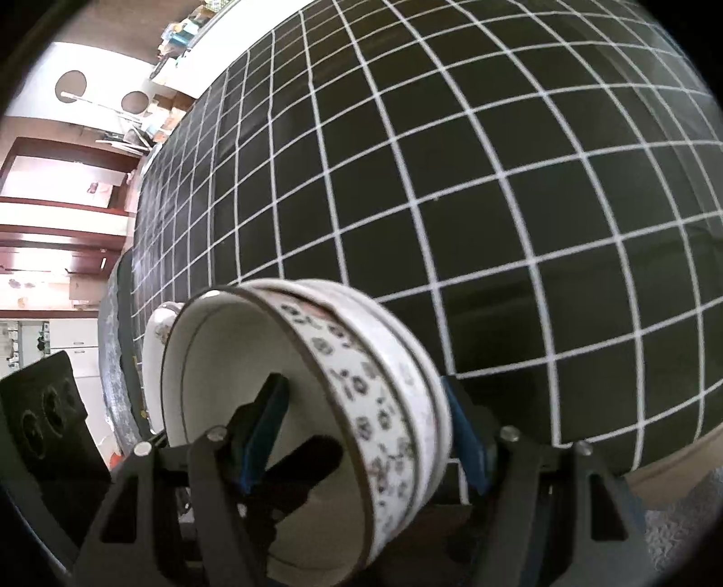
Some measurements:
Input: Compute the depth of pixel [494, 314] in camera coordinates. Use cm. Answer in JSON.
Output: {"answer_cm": 12.3}
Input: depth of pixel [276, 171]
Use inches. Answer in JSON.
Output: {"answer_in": 7.8}
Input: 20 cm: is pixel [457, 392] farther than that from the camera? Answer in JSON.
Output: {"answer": false}
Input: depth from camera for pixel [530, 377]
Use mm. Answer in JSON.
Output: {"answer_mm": 113}
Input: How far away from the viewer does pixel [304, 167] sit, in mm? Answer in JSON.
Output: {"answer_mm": 184}
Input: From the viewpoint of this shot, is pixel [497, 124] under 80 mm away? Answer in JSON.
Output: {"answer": false}
